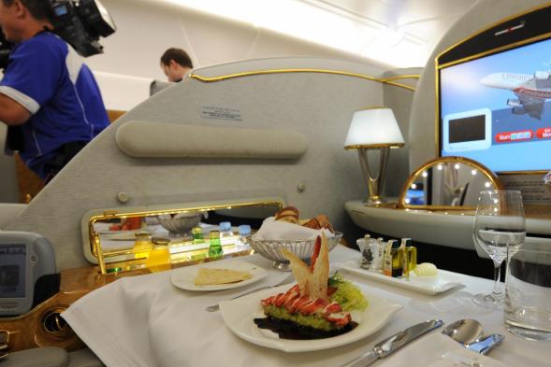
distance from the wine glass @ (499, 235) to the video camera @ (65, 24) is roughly 1424 mm
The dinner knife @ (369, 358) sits 449 mm from the camera.
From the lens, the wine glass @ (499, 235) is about 614 mm away.
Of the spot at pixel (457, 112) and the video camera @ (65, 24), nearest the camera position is the spot at pixel (457, 112).
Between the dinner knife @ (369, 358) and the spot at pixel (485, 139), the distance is 769 mm.
